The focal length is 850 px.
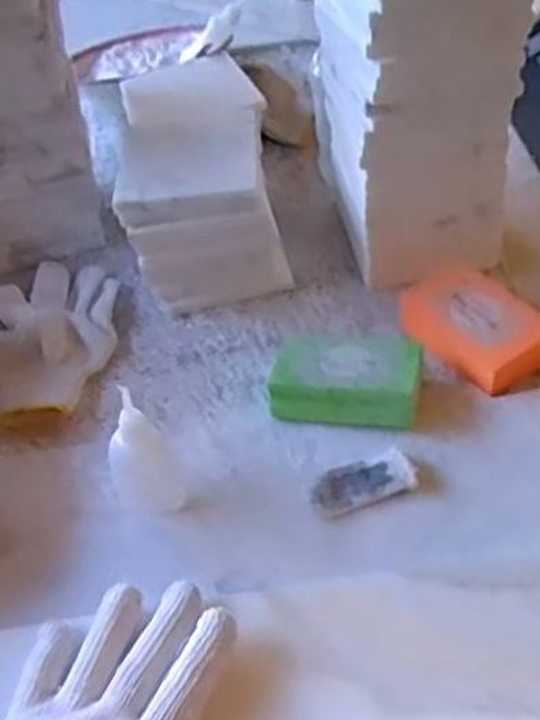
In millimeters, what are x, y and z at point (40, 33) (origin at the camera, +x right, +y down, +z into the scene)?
(-166, -236, 609)

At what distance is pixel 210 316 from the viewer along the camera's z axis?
0.65 metres

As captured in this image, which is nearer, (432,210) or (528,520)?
(528,520)

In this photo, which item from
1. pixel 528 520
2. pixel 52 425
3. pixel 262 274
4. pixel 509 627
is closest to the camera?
pixel 509 627

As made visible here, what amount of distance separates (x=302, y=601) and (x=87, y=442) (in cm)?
19.3

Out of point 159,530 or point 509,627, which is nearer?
point 509,627

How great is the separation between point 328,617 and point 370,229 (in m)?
0.28

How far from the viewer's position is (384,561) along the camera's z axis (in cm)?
48.0

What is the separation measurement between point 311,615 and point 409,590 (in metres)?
0.06

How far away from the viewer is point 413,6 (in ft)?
1.60

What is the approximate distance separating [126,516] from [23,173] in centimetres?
30.7

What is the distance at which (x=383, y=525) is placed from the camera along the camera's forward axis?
496 millimetres

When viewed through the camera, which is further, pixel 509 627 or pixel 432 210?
pixel 432 210

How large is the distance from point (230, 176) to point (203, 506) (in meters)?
0.23

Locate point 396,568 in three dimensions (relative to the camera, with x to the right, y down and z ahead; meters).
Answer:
(0.071, 0.117, 0.476)

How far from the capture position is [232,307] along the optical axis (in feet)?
2.16

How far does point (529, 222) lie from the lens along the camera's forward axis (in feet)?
2.27

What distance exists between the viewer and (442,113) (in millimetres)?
551

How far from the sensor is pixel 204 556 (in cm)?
50.0

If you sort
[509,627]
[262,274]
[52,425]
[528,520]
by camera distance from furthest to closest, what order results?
[262,274] > [52,425] > [528,520] > [509,627]

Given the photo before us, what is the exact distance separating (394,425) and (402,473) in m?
0.04

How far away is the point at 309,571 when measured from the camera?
0.48 meters

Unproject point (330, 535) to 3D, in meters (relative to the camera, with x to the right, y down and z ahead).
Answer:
(0.036, 0.103, 0.497)
